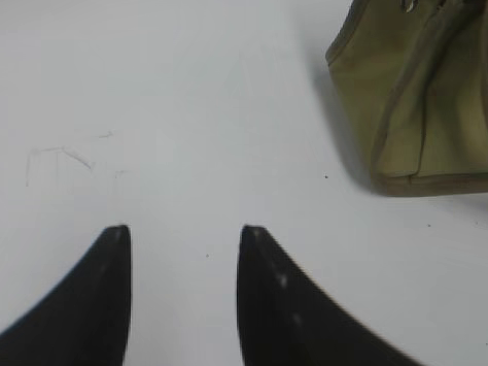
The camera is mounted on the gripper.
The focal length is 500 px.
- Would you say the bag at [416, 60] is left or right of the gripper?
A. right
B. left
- A
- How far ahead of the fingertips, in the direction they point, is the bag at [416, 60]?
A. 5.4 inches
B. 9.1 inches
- B
